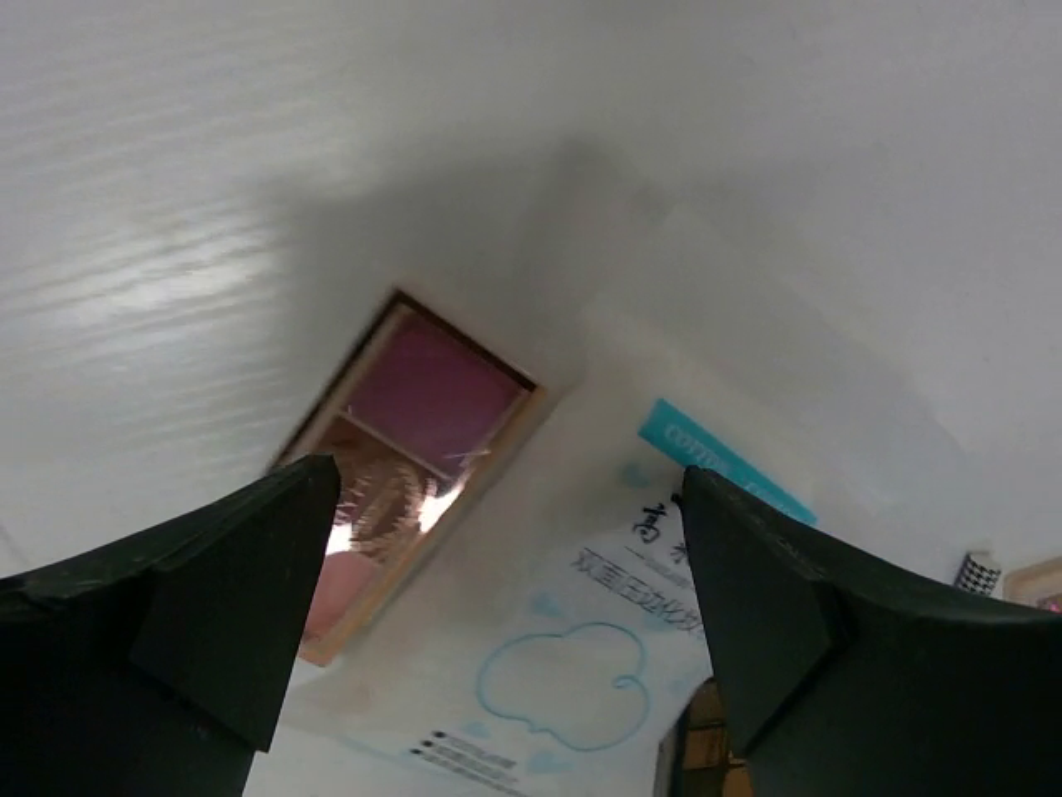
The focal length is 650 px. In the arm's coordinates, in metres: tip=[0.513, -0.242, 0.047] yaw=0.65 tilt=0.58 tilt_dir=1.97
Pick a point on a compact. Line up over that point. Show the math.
Compact: pixel (417, 449)
Spot straight below the gripper: (496, 447)
Gap right in the image ≈ -0.020 m
Gap up in the image ≈ -0.001 m
Image right, in the arm's axes = (cos(yaw), sin(yaw)) = (cos(0.65), sin(0.65)) = (0.796, 0.605)
Image up, in the arm's axes = (-sin(yaw), cos(yaw)) = (-0.605, 0.796)
Move = gap right × image right + gap up × image up = -0.020 × (0.796, 0.605) + (-0.001) × (-0.605, 0.796) = (-0.015, -0.013) m
Target = tip + move = (0.513, -0.242) + (-0.015, -0.013) = (0.498, -0.255) m
Length of the move = √((-0.015)² + (-0.013)²) = 0.01985 m
Lined up to begin with (within 0.02 m)? 0.01985 < 0.02, so yes
